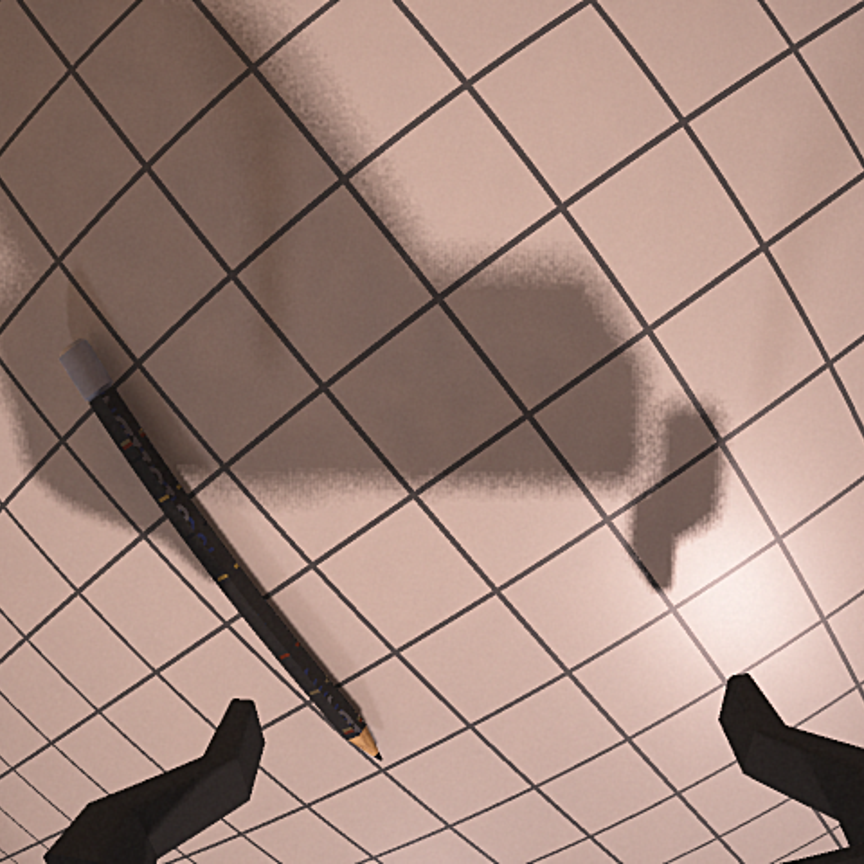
How far must the jaws travel forward to reach the level of point 297,555 (m)? Just the number.
0.034
I'd like to know the vertical offset, gripper frame, from my fingers' line to the pencil near 207,542. Use m.
up: 0.025
How far must the end effector travel sideways and vertically to aim directly at point 297,555 (m)?
left: 0.043, up: 0.019
If we only count the gripper's forward direction, how far is the pencil near 207,542 from the fingertips (m)? Just the number.
0.028
